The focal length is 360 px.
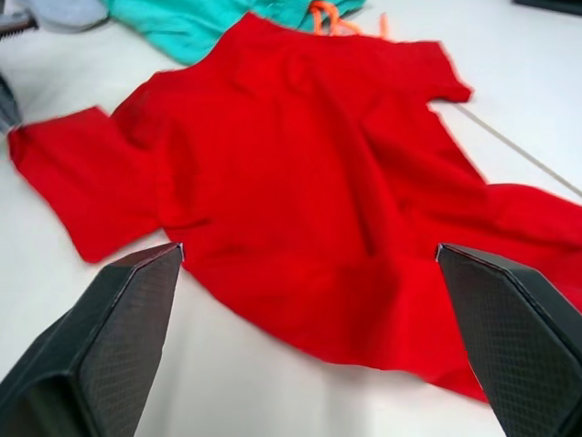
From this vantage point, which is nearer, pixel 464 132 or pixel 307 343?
pixel 307 343

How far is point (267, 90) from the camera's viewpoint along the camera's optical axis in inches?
12.97

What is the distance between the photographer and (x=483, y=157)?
279 millimetres

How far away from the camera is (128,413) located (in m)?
0.068

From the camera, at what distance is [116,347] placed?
0.064 m

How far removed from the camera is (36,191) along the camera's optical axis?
256 millimetres

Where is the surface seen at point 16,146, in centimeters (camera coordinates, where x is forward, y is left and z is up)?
(26.9, 20.8, 5.5)

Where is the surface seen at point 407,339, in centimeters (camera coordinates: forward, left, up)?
(16.1, -5.3, -5.5)

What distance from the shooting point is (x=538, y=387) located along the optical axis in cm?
6.2

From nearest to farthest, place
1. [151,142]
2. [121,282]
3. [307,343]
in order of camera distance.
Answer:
[121,282] < [307,343] < [151,142]

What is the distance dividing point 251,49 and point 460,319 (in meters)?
0.323

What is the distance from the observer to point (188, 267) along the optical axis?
0.697ft

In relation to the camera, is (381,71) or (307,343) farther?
(381,71)

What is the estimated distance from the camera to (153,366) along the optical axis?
80 mm

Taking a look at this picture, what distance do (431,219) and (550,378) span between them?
7.47 inches

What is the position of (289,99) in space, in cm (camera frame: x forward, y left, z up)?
(32.3, 0.1, 10.7)

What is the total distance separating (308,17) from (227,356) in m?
0.388

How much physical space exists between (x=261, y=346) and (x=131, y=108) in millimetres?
231

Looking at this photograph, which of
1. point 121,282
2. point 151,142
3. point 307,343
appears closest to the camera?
point 121,282

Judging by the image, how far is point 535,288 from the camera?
0.225ft

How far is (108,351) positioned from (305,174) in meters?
0.210

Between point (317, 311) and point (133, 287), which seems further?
point (317, 311)

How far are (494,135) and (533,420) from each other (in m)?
0.284
